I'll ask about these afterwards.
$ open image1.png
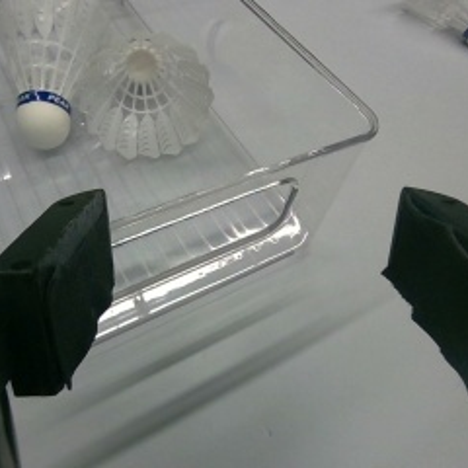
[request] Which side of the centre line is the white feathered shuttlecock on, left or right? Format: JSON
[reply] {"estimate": "left"}
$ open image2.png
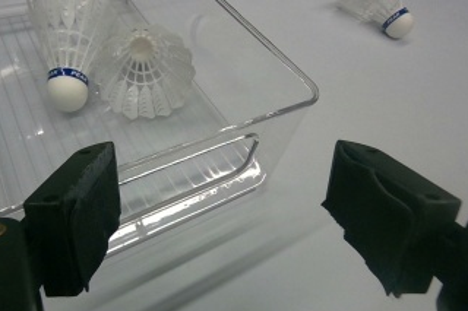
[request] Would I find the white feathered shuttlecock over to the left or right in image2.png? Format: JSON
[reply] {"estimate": "left"}
